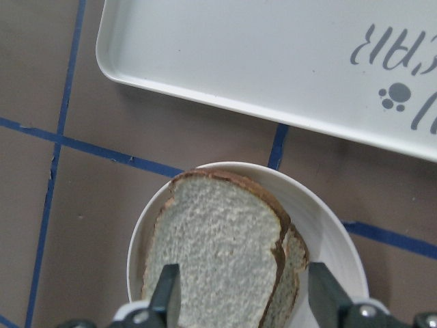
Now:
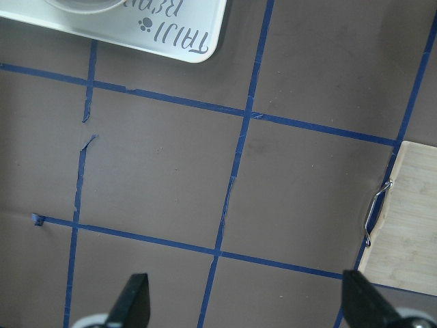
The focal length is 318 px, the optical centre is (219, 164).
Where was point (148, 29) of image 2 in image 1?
[400, 107]
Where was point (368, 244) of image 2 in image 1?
out of view
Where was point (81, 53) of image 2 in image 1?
[257, 148]
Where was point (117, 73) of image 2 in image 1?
[320, 188]
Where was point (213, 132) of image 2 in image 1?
out of view
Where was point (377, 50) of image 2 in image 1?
out of view
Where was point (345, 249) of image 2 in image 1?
out of view
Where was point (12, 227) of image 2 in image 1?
out of view
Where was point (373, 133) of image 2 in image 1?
out of view
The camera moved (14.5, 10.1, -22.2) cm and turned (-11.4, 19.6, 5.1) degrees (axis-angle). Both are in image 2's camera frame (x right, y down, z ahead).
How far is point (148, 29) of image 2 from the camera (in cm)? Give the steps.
Match in image 1: (400, 107)
Lens distortion: small
Corrected for the turn = (400, 107) rotated by (11.4, -19.6, -5.1) degrees = (273, 39)
Parallax in x = 273 - 148 = 125 px
Pixels from centre = 273 - 219 = 54 px
Depth = (focal length * move right - pixels from centre * move ahead) / parallax = (318 * 14.5 - 54 * (-22.2)) / 125 = (4611 - (-1198.8)) / 125 = 5809.8 / 125 = 46.5 cm
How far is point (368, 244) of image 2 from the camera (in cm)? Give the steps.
Match in image 1: out of view, so can't triangulate
Estimated depth: about 51.6 cm
